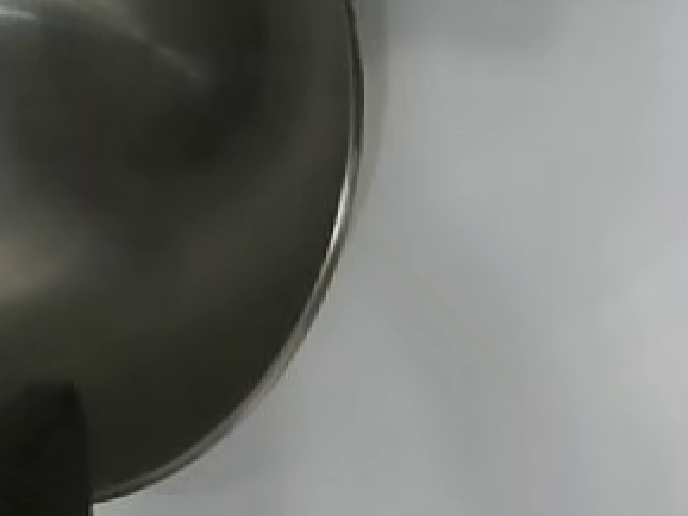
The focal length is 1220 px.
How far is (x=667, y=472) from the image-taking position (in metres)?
0.335

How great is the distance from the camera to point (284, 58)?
351 millimetres

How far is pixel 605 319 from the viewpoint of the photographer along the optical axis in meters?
0.334

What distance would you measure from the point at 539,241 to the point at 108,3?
147mm

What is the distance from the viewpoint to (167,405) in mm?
316

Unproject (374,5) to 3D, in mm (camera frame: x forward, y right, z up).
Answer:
(341, 9, 71)

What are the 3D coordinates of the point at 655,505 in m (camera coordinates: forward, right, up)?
(0.338, 0.085, -0.067)

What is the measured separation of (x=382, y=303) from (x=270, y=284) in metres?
0.035

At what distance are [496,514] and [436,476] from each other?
0.020m

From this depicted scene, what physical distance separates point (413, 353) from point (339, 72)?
0.275 ft

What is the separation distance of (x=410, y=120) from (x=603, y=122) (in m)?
0.054

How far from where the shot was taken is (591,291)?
0.334 metres

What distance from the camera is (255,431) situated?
0.378m

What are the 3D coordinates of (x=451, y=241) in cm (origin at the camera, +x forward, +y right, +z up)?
(34.6, 3.0, 0.5)

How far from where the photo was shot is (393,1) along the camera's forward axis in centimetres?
33.9

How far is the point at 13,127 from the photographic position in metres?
0.371

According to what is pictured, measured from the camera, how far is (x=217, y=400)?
29.8 centimetres

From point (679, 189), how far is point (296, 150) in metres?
0.109
